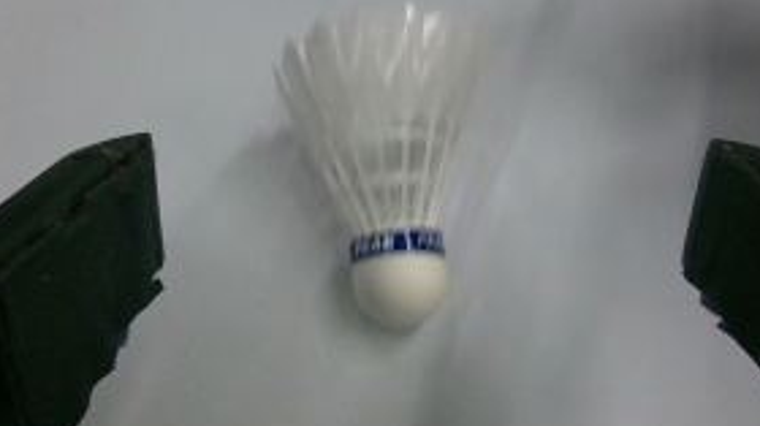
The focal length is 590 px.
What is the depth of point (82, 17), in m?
0.247
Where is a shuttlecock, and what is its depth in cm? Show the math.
Location: (386, 172)
Edges: (358, 15), (447, 262)
Size in the image = √((447 - 358)² + (262 - 15)²) = 263 px
Actual size ≈ 7.2 cm
Distance = focal length · actual size / size in the image = 590 · 7.2 / 263 = 16.2 cm
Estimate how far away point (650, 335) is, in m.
0.164
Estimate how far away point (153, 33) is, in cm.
24.2
